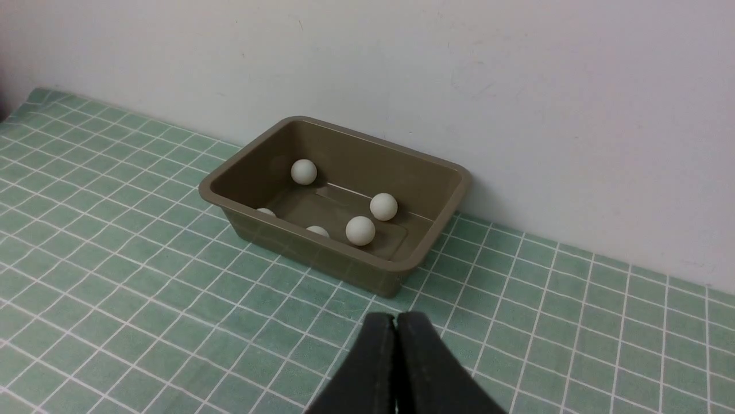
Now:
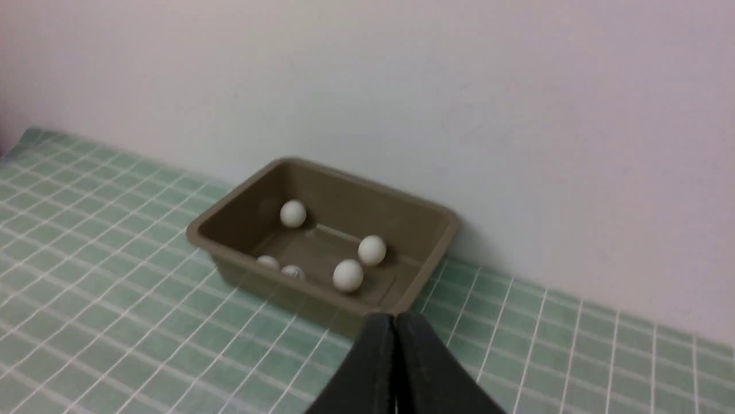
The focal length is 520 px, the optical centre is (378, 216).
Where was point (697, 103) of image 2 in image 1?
out of view
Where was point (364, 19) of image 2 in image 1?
out of view
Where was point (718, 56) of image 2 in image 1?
out of view
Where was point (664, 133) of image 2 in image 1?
out of view
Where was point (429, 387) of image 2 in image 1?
on the gripper
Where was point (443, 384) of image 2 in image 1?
on the gripper
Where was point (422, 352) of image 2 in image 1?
on the gripper
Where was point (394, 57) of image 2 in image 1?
out of view
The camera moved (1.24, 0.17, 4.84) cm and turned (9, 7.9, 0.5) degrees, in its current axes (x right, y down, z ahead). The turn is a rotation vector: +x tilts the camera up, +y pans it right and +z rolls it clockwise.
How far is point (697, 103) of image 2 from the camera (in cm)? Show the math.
Match in image 1: out of view, so can't triangulate
Depth by eye ~ 49.1 cm
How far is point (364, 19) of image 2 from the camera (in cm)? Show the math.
Match in image 1: out of view, so can't triangulate
Depth by eye ~ 55.8 cm
